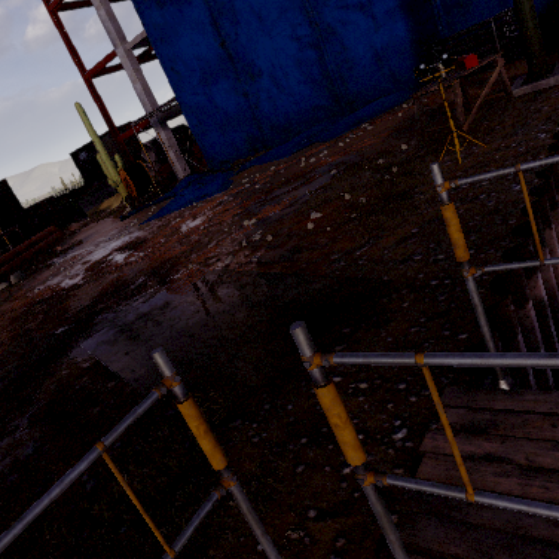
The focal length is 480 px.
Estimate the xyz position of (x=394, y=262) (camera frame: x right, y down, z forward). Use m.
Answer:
(1.20, -0.18, 5.28)

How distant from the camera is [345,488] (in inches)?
109

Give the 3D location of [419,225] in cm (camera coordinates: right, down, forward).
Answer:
(164, -65, 593)

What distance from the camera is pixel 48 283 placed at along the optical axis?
14.4 meters

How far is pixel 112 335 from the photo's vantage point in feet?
22.4

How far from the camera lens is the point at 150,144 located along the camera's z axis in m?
36.7

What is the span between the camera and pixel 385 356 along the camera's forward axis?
1.36 metres

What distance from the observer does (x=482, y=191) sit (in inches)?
242

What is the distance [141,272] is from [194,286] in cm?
342

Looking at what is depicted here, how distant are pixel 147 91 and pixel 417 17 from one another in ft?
51.0

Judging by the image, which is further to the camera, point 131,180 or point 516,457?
point 131,180

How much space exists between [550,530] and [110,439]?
6.07ft

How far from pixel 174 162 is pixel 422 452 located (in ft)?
88.5

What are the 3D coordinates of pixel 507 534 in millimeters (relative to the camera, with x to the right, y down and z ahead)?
(962, 1095, 2145)

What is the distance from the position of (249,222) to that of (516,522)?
815cm

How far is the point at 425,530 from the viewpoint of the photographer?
90.3 inches

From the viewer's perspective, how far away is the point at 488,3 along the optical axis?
50.5 ft

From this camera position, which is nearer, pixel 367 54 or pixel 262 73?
pixel 367 54

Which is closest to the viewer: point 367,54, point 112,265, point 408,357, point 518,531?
point 408,357

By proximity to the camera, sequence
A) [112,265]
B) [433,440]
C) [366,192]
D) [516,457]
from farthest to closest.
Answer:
1. [112,265]
2. [366,192]
3. [433,440]
4. [516,457]

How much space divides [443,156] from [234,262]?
3958 mm

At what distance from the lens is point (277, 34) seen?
19.0 m

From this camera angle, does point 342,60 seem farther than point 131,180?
No
